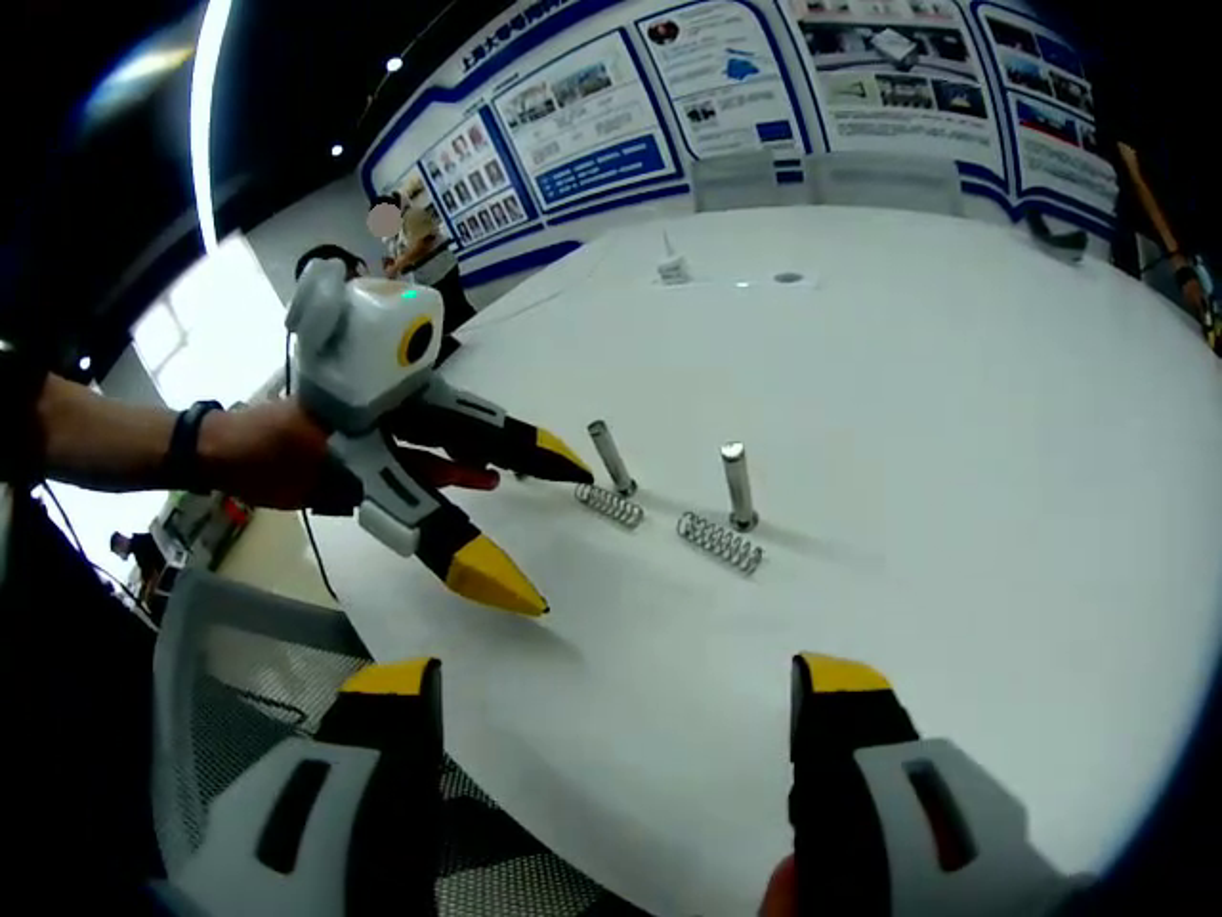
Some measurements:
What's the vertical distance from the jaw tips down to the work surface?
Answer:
66 mm
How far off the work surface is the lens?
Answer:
192 mm
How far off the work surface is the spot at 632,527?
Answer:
0 mm
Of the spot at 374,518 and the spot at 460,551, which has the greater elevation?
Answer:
the spot at 374,518
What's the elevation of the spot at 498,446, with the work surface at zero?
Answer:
72 mm
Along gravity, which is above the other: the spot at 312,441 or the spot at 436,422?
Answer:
the spot at 312,441
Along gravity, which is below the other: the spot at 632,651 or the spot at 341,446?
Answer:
the spot at 632,651
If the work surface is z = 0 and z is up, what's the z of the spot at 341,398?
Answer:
158 mm
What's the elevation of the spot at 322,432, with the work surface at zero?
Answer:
148 mm
